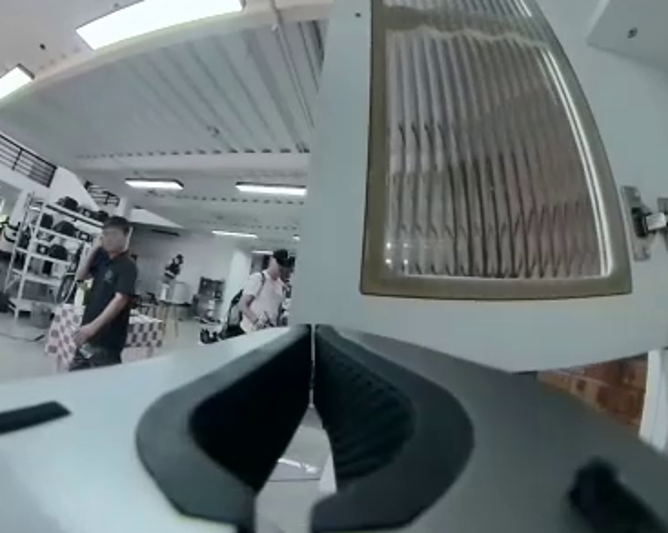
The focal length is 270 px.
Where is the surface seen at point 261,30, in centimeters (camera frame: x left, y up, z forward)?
(49.0, 159.3, 138.2)

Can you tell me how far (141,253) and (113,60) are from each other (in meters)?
4.085

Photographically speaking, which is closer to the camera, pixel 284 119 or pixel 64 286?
pixel 284 119

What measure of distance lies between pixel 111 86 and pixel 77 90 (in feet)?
1.826

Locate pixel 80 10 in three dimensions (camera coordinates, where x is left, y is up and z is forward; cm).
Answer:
(195.8, 181.1, 98.0)

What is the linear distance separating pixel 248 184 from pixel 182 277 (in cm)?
227.0

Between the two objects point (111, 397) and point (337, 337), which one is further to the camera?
point (337, 337)

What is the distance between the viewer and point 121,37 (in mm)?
989

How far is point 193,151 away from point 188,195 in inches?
42.16

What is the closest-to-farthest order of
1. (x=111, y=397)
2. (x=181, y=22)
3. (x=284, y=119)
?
(x=111, y=397) < (x=181, y=22) < (x=284, y=119)

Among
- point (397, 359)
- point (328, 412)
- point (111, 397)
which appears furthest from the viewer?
point (328, 412)

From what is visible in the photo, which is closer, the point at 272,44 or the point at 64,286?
the point at 272,44

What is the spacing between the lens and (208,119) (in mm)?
2475

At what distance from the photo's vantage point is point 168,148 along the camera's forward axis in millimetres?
3139

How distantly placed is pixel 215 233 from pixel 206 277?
31.14 inches

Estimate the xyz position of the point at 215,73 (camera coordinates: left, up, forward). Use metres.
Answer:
(1.009, 1.592, 1.810)

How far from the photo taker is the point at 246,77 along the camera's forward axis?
185.8 cm

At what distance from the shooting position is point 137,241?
4657mm

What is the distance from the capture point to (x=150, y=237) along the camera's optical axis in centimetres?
465.7

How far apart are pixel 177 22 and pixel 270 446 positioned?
5.751 feet

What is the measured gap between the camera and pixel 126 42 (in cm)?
118.1

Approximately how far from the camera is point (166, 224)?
4547 mm

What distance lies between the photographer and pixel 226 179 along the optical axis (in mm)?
3550
